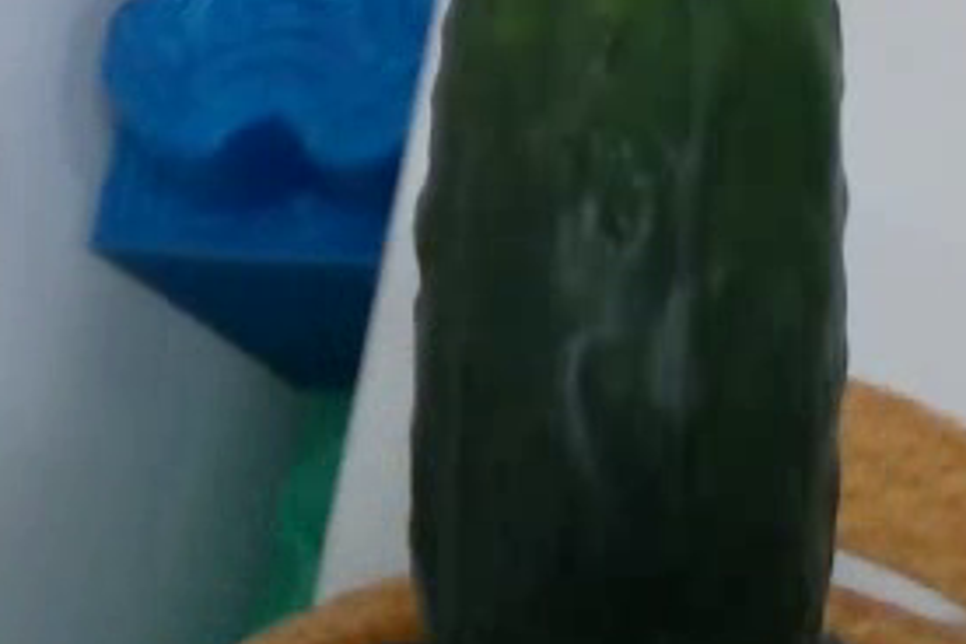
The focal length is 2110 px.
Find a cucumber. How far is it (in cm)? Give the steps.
Position in the image: (631, 208)
Edges: (418, 379), (842, 386)
Size in the image = √((842 − 418)² + (386 − 379)²) = 424 px
Physical size ≈ 3.2 cm
Distance from the camera = focal length × physical size ÷ size in the image = 2110 × 3.2 ÷ 424 = 15.9 cm
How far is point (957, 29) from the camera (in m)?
0.428
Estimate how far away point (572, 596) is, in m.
0.157
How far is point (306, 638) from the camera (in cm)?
38.4
